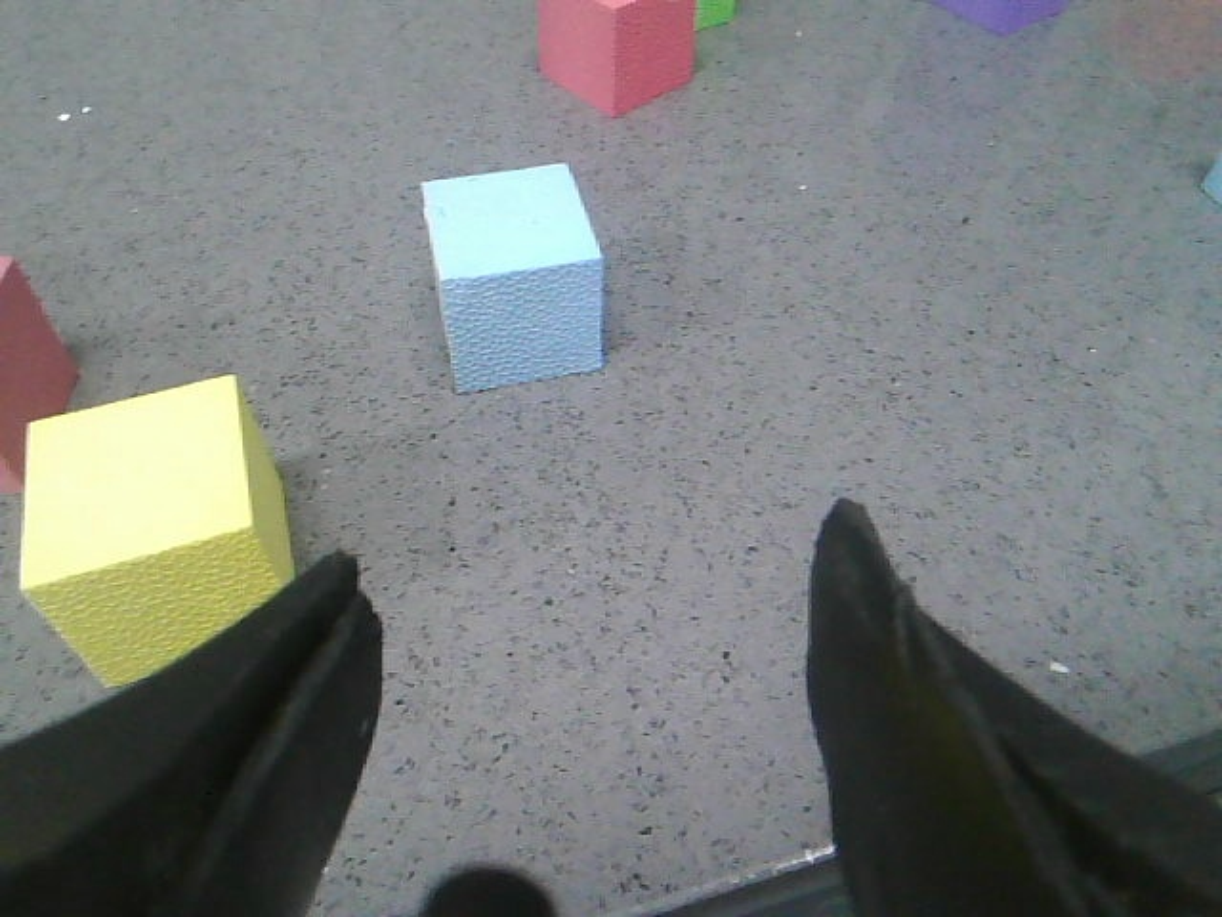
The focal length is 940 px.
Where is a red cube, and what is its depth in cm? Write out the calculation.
Position in the image: (617, 52)
Edge pixels: (541, 58), (694, 58)
Size in pixels = 694 − 541 = 153 px
Actual size ≈ 8.4 cm
Depth = focal length × actual size / size in pixels = 940 × 8.4 / 153 = 51.6 cm
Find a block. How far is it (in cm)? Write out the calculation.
Position in the image: (516, 247)
Edge pixels: (502, 172), (538, 379)
Size in pixels = √((538 − 502)² + (379 − 172)²) = 210 px
Actual size ≈ 8.2 cm
Depth = focal length × actual size / size in pixels = 940 × 8.2 / 210 = 36.7 cm
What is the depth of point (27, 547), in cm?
25.6
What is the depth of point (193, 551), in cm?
26.0
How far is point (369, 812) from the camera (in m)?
0.269
